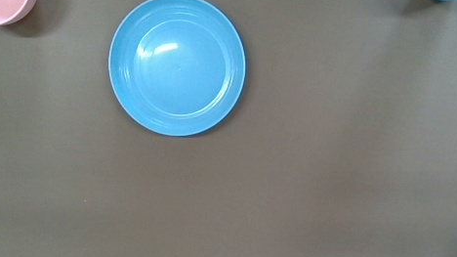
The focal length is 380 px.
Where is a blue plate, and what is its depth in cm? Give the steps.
Position in the image: (176, 60)
Edges: (127, 15), (225, 113)
Apparent span = sqrt((225 - 127)^2 + (113 - 15)^2) = 139 px
Physical span ≈ 19.9 cm
Depth = focal length * physical span / apparent span = 380 * 19.9 / 139 = 54.4 cm
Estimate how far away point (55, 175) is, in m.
0.608
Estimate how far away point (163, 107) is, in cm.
57.2
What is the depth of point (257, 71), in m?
0.563
